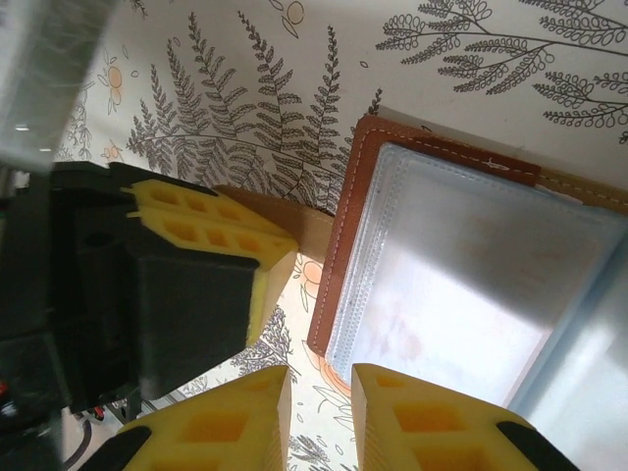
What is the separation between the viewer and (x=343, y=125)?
0.14m

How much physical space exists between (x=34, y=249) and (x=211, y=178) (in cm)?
10.8

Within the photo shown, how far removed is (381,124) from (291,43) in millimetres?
47

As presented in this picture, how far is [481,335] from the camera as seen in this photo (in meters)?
0.12

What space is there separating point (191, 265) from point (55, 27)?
5.8 cm

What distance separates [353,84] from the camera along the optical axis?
13.1 cm

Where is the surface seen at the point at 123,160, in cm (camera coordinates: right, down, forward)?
(-11.5, -4.4, 22.7)

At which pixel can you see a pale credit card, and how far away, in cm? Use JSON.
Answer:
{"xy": [461, 285], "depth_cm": 11.6}

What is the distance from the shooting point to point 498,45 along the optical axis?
0.341 feet

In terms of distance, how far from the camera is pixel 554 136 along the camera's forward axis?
102mm

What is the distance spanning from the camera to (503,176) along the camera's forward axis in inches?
4.31

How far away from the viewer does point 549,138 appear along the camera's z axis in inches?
4.07

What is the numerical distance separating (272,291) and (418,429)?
7.1cm

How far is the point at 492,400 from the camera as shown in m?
0.12

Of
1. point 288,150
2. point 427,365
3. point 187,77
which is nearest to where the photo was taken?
point 427,365

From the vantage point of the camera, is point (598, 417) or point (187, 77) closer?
point (598, 417)

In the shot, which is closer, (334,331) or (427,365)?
(427,365)

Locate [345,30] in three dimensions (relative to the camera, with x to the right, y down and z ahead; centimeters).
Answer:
(1.0, -6.8, 12.7)
